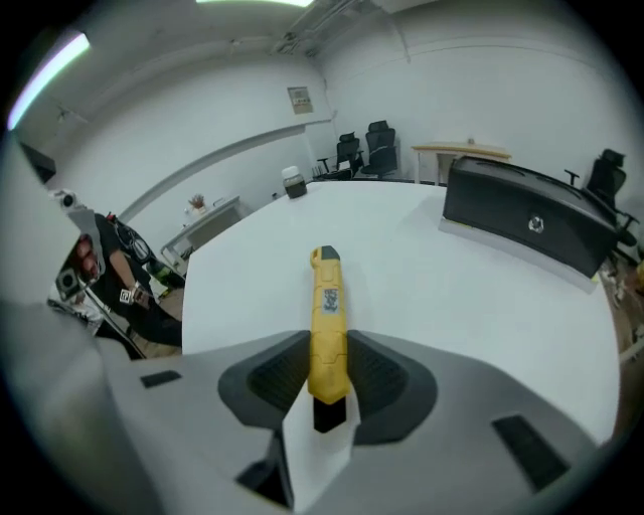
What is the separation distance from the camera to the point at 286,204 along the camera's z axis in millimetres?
495

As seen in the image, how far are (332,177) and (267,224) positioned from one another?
8.271 ft

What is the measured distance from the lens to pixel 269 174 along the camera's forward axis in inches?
94.35

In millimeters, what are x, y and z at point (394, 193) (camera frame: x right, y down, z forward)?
(163, -146, 330)

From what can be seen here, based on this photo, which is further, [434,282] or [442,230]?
[442,230]

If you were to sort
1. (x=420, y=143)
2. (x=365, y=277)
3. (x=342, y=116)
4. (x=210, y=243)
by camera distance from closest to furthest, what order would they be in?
(x=365, y=277)
(x=210, y=243)
(x=420, y=143)
(x=342, y=116)

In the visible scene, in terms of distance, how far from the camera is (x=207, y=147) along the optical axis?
5.143ft

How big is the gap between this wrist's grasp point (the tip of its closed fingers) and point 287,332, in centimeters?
5.7

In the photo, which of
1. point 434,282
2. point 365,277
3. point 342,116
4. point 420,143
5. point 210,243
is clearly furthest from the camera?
point 342,116

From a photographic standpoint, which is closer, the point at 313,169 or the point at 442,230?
the point at 442,230

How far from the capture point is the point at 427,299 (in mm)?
125

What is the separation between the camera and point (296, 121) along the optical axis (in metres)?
2.188

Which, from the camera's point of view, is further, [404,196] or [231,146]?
[231,146]

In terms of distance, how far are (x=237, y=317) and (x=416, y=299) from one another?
21.2 cm

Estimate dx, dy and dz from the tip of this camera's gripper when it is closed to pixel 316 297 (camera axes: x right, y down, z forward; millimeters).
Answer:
(-1, -19, 10)

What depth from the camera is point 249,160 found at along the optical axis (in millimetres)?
2082

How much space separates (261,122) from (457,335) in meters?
3.073

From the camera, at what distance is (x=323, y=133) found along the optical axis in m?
2.623

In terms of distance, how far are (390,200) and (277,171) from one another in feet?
9.096

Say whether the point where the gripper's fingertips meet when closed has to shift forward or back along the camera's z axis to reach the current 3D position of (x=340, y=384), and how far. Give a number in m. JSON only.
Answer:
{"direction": "back", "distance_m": 0.025}

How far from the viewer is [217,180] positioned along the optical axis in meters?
1.908

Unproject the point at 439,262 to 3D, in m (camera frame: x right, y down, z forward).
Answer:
(0.130, 0.009, 0.151)

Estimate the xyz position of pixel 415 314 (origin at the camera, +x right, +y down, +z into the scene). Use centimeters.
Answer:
(7.9, 5.4, 11.9)

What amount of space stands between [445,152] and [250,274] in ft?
5.783

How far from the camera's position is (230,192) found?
2.109 metres

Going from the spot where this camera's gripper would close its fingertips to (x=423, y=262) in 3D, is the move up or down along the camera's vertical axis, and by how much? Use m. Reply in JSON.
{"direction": "up", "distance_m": 0.044}

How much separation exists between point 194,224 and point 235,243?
4.744 ft
